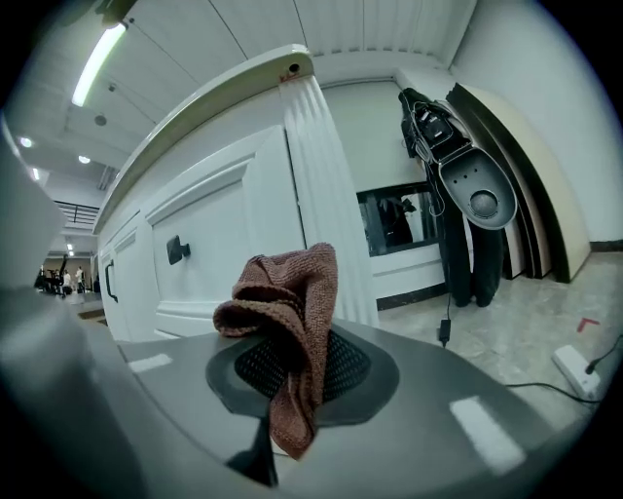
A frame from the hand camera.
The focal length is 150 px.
[INFO] the fluted post seen at (326,194) minus the cloth seen at (287,321) depth (cm): 5
[INFO] distance between the fluted post seen at (326,194) and the cloth seen at (287,321) (cm): 10
[INFO] front-most of the spot at (396,181), the spot at (314,345): spot at (314,345)
